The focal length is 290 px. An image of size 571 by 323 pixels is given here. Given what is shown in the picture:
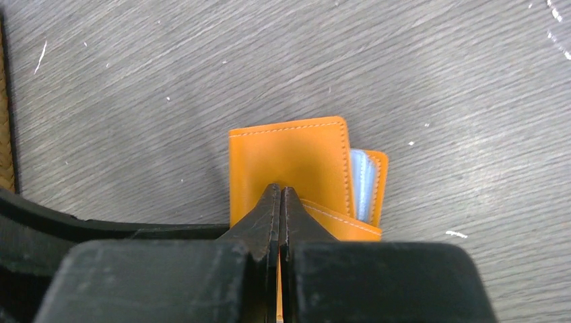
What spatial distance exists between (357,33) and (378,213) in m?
0.097

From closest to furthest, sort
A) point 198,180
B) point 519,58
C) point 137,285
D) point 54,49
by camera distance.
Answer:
1. point 137,285
2. point 519,58
3. point 198,180
4. point 54,49

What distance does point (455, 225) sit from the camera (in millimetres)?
147

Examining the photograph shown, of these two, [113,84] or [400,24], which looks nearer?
[400,24]

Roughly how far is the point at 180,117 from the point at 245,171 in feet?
0.210

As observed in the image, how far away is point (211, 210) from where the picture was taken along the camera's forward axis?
0.591 ft

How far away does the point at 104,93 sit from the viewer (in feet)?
0.649

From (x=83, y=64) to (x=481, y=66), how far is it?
24.7 cm

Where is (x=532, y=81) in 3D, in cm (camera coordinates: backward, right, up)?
(-13.7, 11.7, 3.8)

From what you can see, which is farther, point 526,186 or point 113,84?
point 113,84

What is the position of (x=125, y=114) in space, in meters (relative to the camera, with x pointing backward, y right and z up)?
(-0.194, -0.108, 0.032)

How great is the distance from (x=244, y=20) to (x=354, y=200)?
4.79 inches

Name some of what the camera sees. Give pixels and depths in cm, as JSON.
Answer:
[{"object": "light blue card", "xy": [360, 181], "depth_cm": 14.5}]

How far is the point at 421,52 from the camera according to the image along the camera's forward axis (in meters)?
0.148

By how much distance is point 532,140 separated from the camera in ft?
0.451

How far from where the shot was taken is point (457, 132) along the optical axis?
0.477 feet

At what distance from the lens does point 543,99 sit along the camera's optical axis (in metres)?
0.136

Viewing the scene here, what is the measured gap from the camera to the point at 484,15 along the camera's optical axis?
0.463ft
